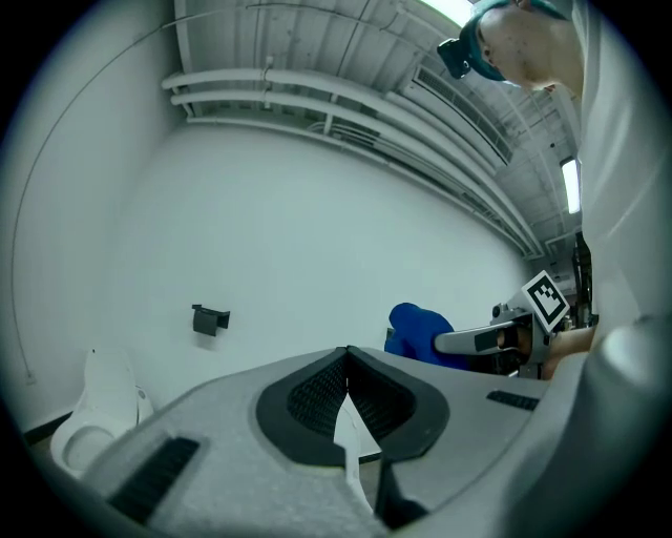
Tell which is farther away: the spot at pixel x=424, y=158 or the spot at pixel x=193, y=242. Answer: spot at pixel x=424, y=158
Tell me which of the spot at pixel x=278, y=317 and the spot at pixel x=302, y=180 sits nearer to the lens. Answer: spot at pixel x=278, y=317
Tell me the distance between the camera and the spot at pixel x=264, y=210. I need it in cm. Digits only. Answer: 89.8
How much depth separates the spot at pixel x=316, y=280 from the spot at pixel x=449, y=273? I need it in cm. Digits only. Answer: 34.9
